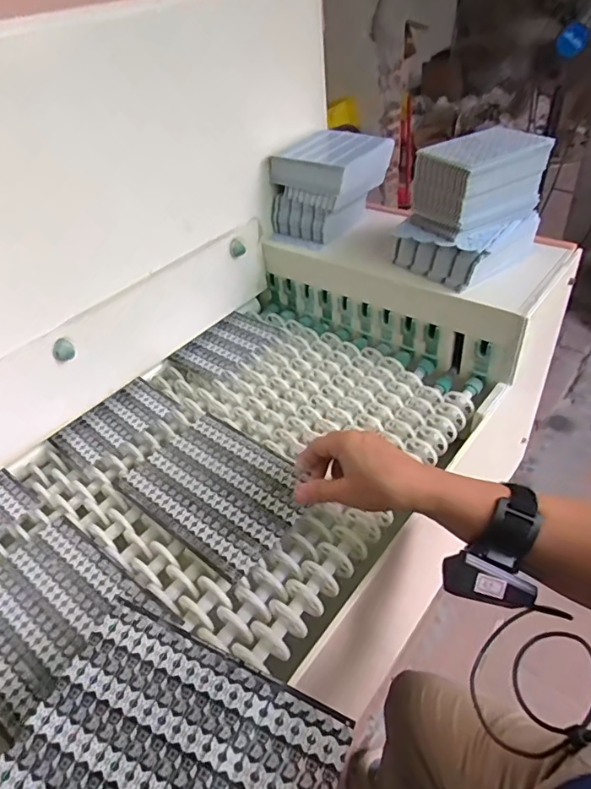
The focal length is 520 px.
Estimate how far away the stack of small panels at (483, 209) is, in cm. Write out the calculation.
Edge pixels: (499, 126), (458, 293)
True span ~ 21.3 cm
Apparent span = sqrt((499 - 458)**2 + (293 - 126)**2) = 172 px
Distance from the camera = focal length * true span / apparent span = 520 * 21.3 / 172 = 64.4 cm
